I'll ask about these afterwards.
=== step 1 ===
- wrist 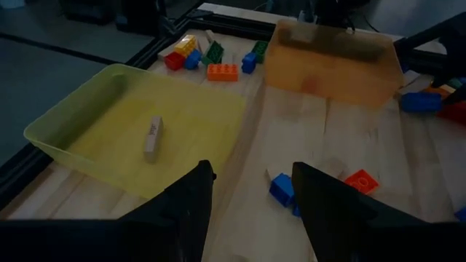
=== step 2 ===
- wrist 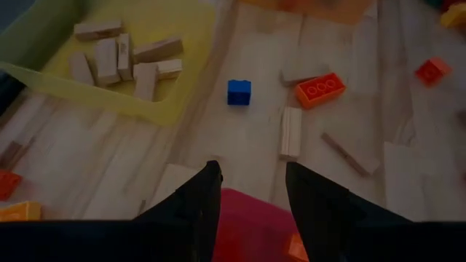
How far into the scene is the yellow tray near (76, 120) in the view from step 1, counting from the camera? The distance between the lens and the yellow tray near (76, 120) in the view from step 1 is 37.2 cm.
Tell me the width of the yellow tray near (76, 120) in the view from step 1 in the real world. The width of the yellow tray near (76, 120) in the view from step 1 is 26.8 cm.
